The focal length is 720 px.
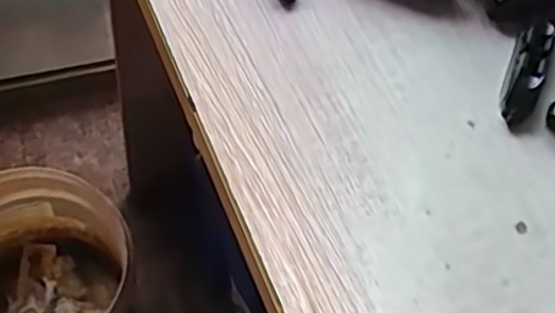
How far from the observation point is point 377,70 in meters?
0.44

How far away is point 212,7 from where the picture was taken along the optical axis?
1.471 ft

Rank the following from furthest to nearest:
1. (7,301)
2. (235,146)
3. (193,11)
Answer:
(7,301), (193,11), (235,146)

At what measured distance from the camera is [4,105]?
1.22 meters

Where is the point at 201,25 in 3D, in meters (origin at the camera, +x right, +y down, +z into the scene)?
(-0.047, -0.080, 0.442)

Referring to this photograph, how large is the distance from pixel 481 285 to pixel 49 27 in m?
1.19

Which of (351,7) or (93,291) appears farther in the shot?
(93,291)

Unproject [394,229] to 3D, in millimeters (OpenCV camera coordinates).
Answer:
(61, 39, 392)

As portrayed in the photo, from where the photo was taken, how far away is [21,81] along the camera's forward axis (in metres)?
1.20

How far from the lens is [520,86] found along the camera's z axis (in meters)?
0.43

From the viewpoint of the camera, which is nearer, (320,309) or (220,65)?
(320,309)

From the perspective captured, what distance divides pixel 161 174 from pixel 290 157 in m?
0.73

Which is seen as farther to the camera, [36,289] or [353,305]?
[36,289]

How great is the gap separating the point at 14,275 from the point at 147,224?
22.8 cm

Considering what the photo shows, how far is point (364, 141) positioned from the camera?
1.356ft

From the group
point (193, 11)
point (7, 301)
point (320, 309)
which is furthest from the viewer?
point (7, 301)

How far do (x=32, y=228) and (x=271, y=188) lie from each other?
2.481ft

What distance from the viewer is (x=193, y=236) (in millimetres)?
1164

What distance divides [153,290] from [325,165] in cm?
86.0

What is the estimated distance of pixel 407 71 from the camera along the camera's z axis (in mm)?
442

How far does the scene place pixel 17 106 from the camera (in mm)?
1230

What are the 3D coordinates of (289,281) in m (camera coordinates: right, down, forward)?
(0.005, 0.064, 0.369)

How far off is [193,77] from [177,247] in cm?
78.6
